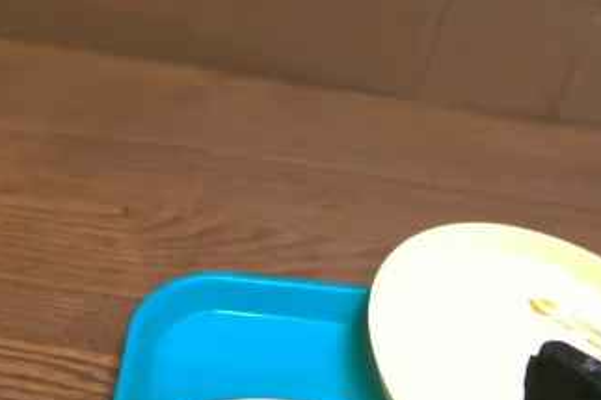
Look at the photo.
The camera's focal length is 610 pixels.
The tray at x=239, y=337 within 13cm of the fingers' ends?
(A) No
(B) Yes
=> A
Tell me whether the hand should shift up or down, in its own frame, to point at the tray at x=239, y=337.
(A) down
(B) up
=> A
